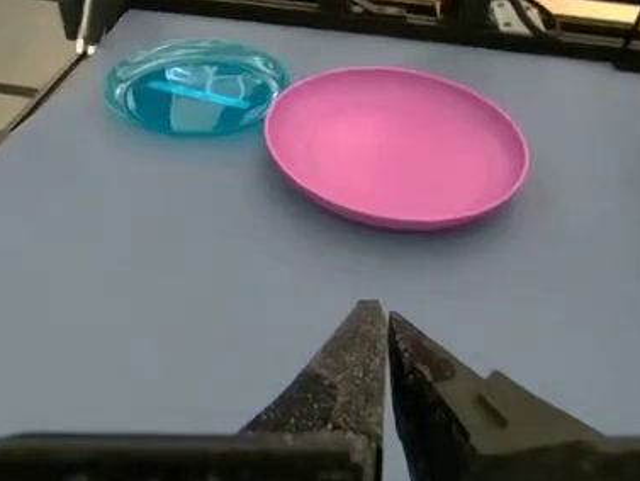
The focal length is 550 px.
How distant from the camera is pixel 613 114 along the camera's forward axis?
494mm

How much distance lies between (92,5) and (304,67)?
0.201m

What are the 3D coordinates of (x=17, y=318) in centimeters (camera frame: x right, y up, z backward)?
(-16.0, -4.1, -29.3)

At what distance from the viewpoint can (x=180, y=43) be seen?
0.504 m

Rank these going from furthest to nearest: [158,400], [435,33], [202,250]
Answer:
[435,33] → [202,250] → [158,400]

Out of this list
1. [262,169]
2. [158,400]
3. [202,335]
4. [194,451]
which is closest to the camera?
[194,451]

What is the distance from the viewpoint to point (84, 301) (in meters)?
0.305

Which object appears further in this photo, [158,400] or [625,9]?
[625,9]

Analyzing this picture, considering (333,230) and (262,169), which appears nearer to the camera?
(333,230)

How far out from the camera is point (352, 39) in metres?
0.566

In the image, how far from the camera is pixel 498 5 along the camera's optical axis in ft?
1.890

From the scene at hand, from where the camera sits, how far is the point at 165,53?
48.9cm

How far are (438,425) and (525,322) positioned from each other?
0.268m

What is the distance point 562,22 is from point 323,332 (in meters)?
0.485

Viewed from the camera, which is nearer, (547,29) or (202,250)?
(202,250)

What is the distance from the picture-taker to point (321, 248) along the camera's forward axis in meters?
0.347

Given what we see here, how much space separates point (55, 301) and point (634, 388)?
0.314 meters

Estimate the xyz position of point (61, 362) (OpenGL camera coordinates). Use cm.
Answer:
(-12.9, -6.1, -27.7)

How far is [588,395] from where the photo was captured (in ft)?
0.937

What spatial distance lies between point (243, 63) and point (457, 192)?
0.753ft

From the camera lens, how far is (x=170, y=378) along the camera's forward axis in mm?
276

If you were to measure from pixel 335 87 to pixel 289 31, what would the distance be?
150 mm

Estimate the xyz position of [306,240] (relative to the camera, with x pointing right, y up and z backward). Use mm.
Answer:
(-9, 0, -351)
